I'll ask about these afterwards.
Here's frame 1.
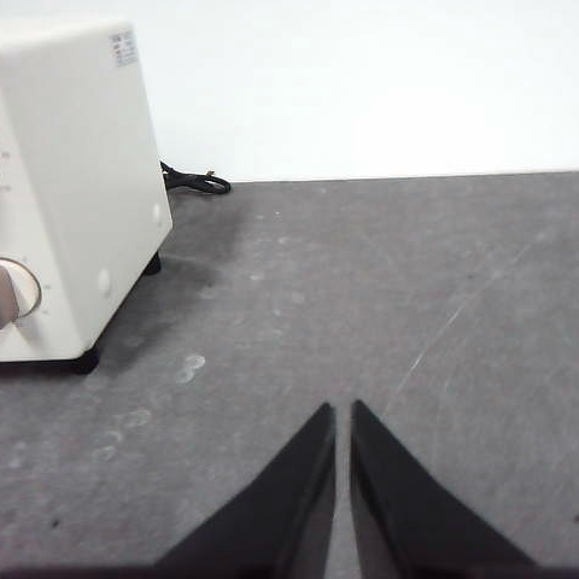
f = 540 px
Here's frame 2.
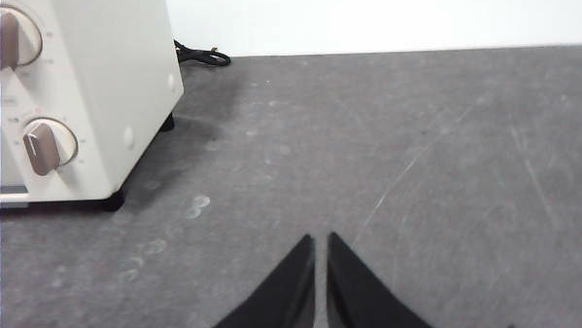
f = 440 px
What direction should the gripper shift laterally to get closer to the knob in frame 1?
left
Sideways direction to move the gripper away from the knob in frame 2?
right
